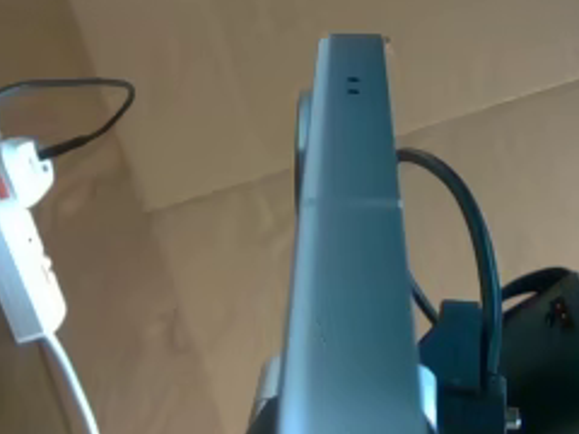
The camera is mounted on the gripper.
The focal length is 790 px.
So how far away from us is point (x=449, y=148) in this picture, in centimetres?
99.3 cm
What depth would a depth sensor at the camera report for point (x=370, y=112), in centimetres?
11.3 cm
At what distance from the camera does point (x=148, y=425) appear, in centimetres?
83.7 cm
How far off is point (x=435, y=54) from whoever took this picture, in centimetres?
96.4 cm
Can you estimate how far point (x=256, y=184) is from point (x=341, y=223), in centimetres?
94.2 cm
